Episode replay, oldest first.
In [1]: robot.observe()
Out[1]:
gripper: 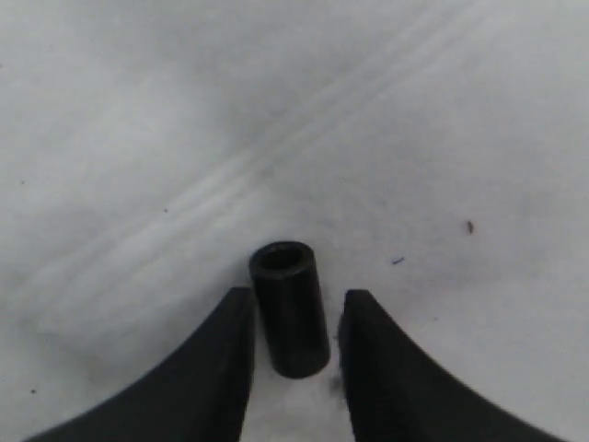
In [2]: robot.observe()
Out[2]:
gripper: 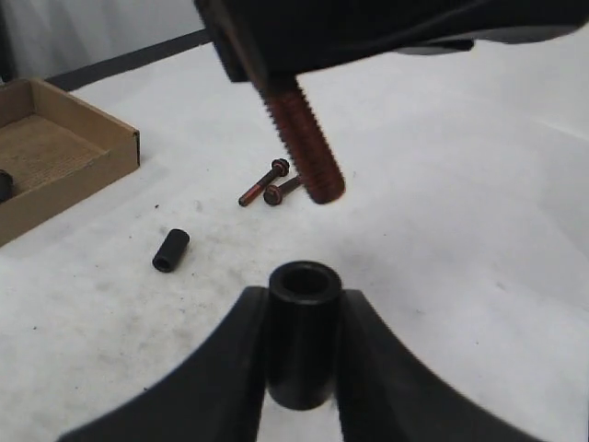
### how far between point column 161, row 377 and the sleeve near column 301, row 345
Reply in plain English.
approx 8.4 inches

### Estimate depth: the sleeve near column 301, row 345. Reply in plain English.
Close to 4.1 inches.

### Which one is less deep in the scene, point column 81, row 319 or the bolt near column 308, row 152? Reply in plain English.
The bolt near column 308, row 152, I think.

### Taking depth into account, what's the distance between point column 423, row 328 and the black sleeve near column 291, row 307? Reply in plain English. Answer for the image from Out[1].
Looks like 2.2 inches.

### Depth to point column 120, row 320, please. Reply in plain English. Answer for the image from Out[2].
I'd say 12.2 inches.

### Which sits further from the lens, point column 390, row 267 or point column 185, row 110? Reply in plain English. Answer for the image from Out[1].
Point column 390, row 267 sits farther back.

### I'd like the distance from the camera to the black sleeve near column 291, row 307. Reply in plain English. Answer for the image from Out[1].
4.7 inches.

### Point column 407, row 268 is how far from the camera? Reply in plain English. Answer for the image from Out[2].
I'd estimate 15.2 inches.

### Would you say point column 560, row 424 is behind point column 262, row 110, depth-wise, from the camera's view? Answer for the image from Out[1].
Yes.

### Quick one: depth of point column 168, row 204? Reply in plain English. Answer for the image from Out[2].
It's about 16.2 inches away.

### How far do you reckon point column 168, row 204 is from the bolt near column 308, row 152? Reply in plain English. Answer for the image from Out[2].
Close to 13.3 inches.

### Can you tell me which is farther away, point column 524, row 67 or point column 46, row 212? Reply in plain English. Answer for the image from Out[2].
Point column 524, row 67 is more distant.

